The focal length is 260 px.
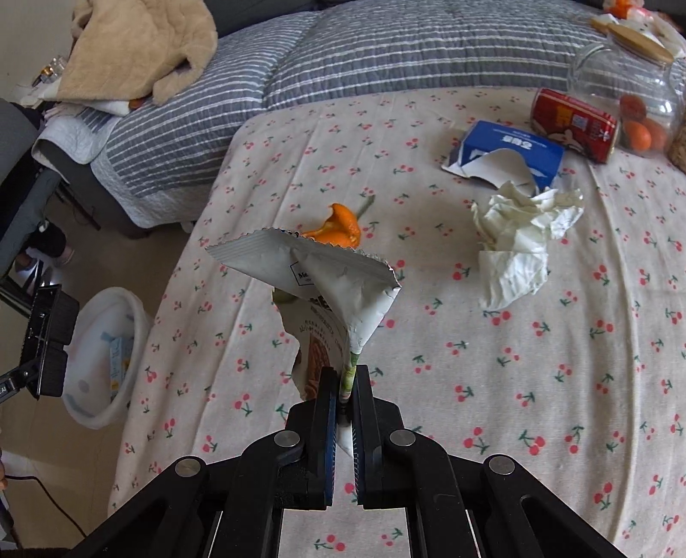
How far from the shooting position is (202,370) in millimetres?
235

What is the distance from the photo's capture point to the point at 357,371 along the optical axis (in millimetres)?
113

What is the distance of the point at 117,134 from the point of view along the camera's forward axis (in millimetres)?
529

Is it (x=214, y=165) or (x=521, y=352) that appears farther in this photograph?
(x=214, y=165)

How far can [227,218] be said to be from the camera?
0.328 metres

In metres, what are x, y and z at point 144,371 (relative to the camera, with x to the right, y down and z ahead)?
(-0.197, 0.082, 0.259)

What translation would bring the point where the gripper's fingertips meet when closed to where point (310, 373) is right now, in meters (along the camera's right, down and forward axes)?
(-0.016, 0.000, 0.004)

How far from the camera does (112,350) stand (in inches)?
15.91

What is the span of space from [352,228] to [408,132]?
6.13 inches

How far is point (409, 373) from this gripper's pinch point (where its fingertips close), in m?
0.078

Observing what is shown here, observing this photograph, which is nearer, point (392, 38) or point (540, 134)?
point (540, 134)

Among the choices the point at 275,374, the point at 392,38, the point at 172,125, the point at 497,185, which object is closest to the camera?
the point at 275,374

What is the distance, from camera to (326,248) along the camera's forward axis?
113 millimetres

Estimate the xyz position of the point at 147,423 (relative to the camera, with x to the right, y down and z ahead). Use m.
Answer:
(-0.180, 0.124, 0.230)

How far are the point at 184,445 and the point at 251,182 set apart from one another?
288 millimetres

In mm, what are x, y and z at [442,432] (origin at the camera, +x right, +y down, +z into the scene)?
(60, 86, 170)

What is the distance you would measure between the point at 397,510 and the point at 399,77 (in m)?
0.465

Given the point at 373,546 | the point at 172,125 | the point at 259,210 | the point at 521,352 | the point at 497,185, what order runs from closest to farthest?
the point at 373,546 → the point at 521,352 → the point at 497,185 → the point at 259,210 → the point at 172,125

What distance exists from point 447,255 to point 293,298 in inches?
5.56

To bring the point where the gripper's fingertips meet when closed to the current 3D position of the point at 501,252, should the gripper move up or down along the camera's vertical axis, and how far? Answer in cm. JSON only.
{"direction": "up", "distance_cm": 5.8}

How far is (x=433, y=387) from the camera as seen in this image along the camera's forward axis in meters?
0.185

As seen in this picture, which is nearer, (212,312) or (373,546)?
(373,546)

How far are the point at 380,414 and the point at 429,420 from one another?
10.2cm

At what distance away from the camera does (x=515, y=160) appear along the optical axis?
228 mm

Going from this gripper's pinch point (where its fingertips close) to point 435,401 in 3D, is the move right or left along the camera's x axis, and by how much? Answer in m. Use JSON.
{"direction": "right", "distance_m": 0.056}

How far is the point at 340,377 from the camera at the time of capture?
0.110 m

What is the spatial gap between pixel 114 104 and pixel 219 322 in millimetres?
706
